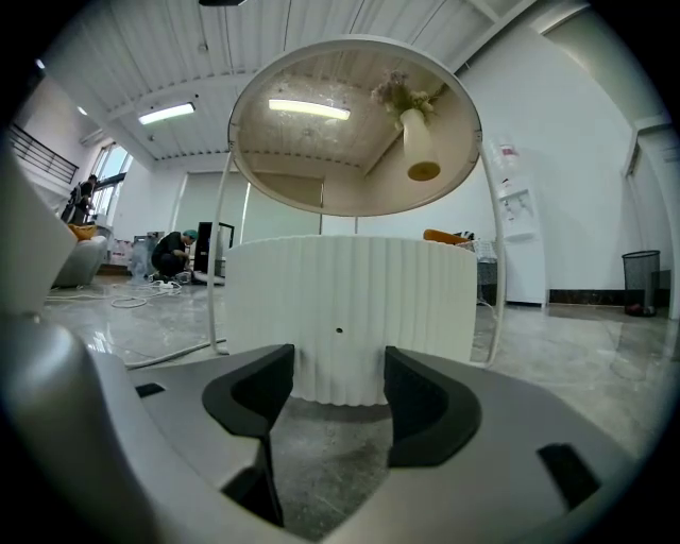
Tell me: pixel (384, 172) or the vase at (421, 139), which is nearer the camera?
Answer: The vase at (421, 139), I think.
Tell me the distance from the viewpoint to pixel (288, 233). [feet]
Answer: Around 11.0 ft.
From this vantage point, how far off is pixel (233, 201) in feet?
Answer: 9.9 ft from the camera.
So how far away from us is pixel (369, 132) in this picture in feet?
Answer: The depth is 0.9 ft.
Estimate depth: pixel (250, 214). [feet]
Answer: 10.3 ft or so.
So how far is the vase at (421, 139) from pixel (288, 233) in feet?
Answer: Around 11.1 ft.
